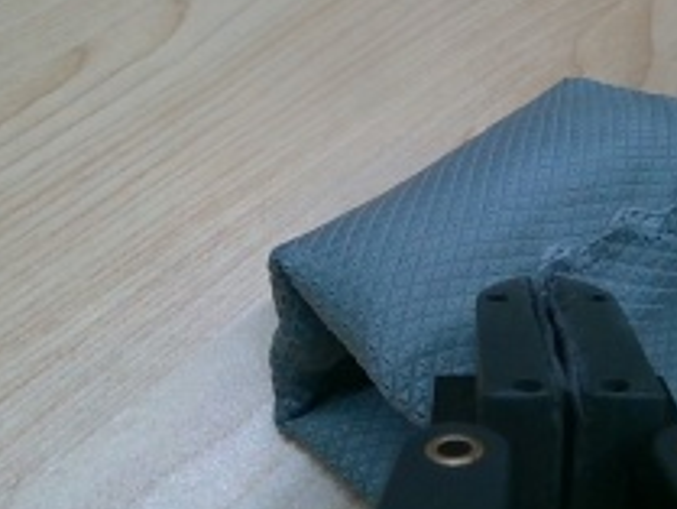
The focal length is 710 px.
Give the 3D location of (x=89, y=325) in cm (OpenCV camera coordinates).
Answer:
(-5.2, 1.5, 16.0)

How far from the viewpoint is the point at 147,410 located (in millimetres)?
148

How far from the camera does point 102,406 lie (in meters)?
0.15

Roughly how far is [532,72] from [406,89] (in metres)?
0.04

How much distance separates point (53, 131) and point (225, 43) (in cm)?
5.2

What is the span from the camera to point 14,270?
0.555 feet

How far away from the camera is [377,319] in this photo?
102mm

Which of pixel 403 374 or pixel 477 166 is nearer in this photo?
pixel 403 374

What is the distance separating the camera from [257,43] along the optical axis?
213mm

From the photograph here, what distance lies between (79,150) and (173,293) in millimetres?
50

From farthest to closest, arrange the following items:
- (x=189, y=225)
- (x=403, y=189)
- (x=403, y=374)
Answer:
(x=189, y=225), (x=403, y=189), (x=403, y=374)

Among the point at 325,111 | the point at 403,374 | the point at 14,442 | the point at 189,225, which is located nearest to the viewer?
the point at 403,374

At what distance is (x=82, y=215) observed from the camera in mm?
178

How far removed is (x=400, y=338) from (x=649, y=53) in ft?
0.53

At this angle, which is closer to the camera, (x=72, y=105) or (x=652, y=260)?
(x=652, y=260)

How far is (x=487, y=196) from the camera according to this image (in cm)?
11.4

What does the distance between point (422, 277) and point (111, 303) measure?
85 millimetres

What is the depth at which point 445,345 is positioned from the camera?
0.10 metres

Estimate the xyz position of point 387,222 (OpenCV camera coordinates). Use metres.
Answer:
(0.008, -0.005, 0.112)

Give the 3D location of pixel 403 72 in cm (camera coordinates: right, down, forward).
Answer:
(1.9, -5.2, 20.5)

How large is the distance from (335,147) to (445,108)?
34mm

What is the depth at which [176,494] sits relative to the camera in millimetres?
138
